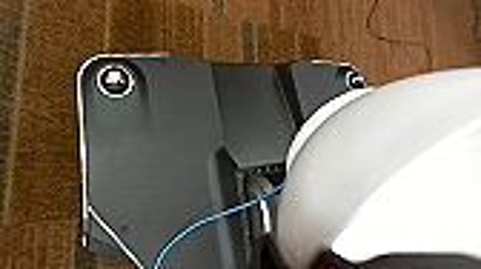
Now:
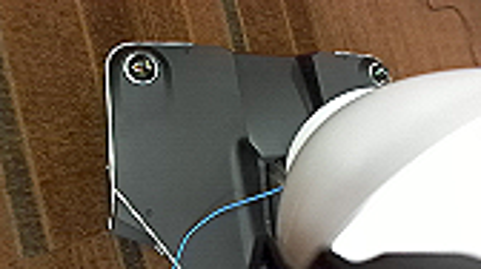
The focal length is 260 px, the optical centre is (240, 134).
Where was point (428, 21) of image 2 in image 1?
hidden
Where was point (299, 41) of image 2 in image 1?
hidden
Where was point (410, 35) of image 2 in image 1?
hidden
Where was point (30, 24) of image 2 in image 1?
[59, 7]
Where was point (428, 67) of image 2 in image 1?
hidden
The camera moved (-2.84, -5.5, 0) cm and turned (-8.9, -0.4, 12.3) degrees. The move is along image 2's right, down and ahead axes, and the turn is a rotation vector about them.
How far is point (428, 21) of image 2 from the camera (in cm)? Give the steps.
In image 1: hidden, so can't triangulate
Depth: about 117.9 cm
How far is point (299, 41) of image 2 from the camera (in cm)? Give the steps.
In image 1: hidden, so can't triangulate
Depth: about 90.3 cm
